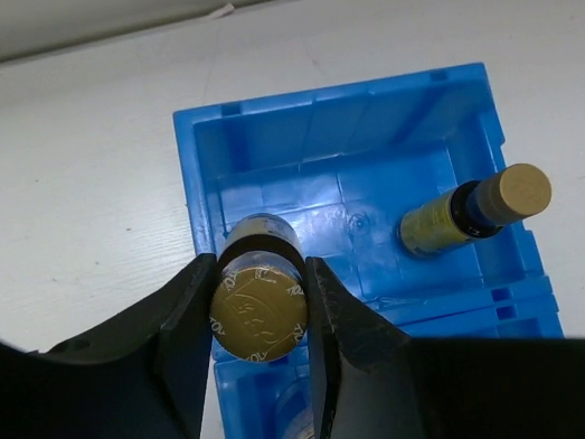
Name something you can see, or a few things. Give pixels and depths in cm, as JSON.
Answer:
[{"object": "slim dark-brown bottle", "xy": [258, 310], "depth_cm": 12.0}]

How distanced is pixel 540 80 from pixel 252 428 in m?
0.393

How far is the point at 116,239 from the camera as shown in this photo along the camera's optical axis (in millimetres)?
362

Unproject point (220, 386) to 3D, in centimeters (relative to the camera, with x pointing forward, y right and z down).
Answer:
(24.1, -4.0, 9.2)

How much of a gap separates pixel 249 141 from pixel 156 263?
0.432 ft

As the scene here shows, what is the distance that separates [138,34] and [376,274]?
1.006 feet

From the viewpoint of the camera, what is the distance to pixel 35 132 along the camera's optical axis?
0.375m

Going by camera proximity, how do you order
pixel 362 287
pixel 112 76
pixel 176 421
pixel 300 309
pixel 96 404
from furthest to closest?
1. pixel 112 76
2. pixel 362 287
3. pixel 300 309
4. pixel 176 421
5. pixel 96 404

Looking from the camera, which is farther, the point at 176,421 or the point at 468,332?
the point at 468,332

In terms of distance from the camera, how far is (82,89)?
385mm

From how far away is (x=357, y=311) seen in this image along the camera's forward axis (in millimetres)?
95

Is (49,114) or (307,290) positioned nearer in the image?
(307,290)

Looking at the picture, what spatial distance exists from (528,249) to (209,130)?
0.797ft

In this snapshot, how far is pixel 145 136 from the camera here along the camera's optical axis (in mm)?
381

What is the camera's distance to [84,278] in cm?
35.4

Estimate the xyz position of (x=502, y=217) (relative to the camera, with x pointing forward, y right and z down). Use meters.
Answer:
(0.238, 0.112, -0.001)

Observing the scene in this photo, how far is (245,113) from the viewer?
0.892 ft

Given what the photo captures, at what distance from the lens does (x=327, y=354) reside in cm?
7.8
